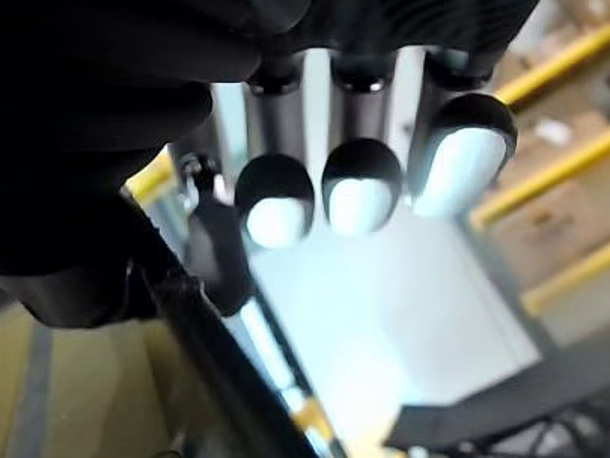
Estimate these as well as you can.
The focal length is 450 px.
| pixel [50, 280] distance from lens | 8 cm |
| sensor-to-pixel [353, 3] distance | 8 cm |
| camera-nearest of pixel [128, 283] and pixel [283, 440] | pixel [283, 440] |
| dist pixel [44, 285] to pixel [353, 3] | 7 cm |
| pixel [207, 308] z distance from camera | 8 cm |
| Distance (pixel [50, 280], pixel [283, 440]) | 5 cm |
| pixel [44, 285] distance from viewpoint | 8 cm |
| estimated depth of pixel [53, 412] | 8 cm |
